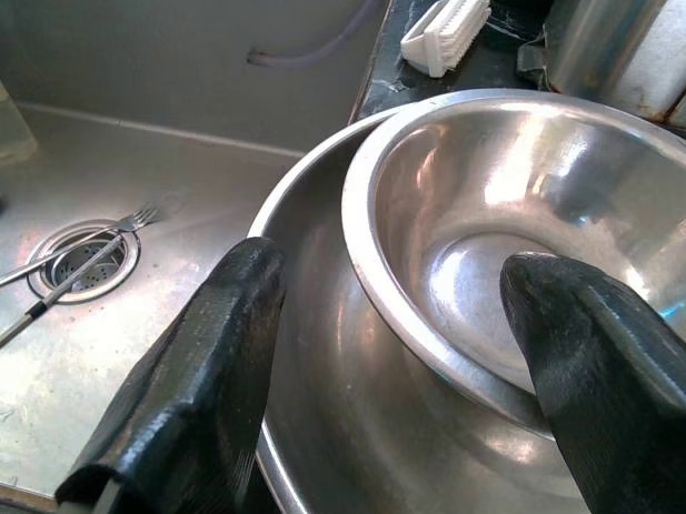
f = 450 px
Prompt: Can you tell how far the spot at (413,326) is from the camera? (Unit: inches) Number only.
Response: 3.9

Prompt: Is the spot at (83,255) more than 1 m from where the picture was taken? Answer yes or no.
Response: no

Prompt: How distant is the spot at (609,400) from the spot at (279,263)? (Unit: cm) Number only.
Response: 6.2

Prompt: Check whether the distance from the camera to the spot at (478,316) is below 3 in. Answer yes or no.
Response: no

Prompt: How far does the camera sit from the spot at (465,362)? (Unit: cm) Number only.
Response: 9.3

